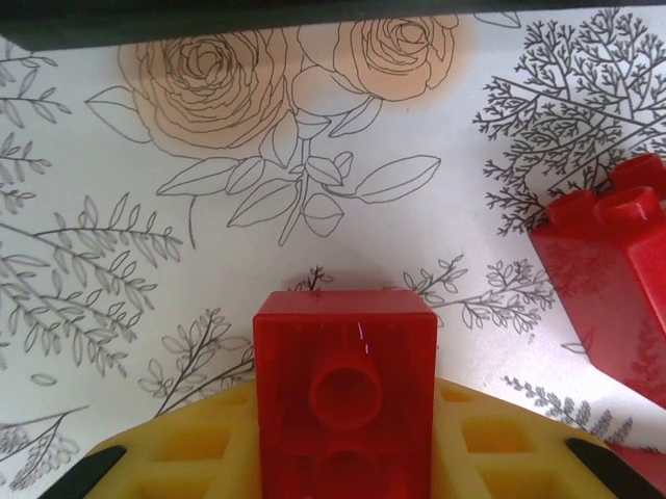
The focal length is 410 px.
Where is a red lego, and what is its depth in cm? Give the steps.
Location: (346, 358)
Opposite edges: (257, 394), (433, 394)
Apparent size = 433 - 257 = 176 px
True size ~ 3.1 cm
Depth = focal length * true size / apparent size = 410 * 3.1 / 176 = 7.2 cm
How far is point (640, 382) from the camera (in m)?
0.08
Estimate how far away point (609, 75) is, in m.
0.09
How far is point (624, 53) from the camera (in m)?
0.09
